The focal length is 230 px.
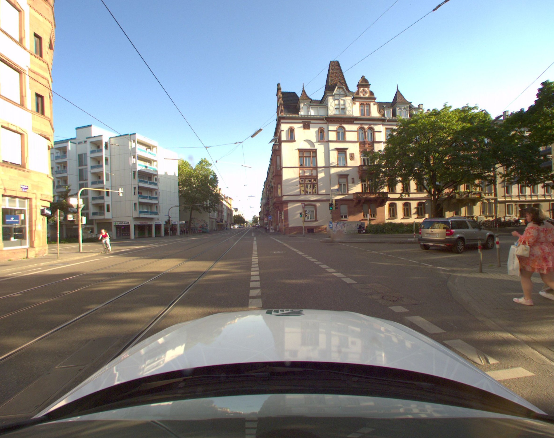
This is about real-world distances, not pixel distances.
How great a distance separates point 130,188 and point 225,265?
4038 cm

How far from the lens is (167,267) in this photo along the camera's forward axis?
29.4ft

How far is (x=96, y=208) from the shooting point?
42576mm

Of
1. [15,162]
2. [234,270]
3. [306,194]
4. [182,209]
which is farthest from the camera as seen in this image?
[182,209]

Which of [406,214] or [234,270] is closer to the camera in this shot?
[234,270]

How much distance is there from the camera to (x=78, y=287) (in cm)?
637

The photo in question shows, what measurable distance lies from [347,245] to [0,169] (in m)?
19.5

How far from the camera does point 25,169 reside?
13460mm

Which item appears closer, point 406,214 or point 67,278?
point 67,278

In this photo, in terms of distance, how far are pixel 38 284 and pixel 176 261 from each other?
172 inches

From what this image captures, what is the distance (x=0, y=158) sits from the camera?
12.2 m

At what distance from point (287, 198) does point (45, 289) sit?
28421 millimetres

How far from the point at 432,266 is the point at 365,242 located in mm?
8259

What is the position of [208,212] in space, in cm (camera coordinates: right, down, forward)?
(-1782, -181, 6026)

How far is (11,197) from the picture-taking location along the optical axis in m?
13.0

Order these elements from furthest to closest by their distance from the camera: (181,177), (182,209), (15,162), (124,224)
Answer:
(182,209) → (181,177) → (124,224) → (15,162)

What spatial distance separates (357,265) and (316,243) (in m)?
9.15

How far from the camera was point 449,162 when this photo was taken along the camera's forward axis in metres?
20.2

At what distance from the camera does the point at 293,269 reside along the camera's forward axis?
7.53 meters

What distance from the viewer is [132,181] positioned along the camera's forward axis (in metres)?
40.6

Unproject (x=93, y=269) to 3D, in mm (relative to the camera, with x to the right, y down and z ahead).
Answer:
(-7473, 2029, 9429)

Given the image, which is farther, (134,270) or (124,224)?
(124,224)

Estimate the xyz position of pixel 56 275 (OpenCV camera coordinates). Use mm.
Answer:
(-7938, 2026, 8388)
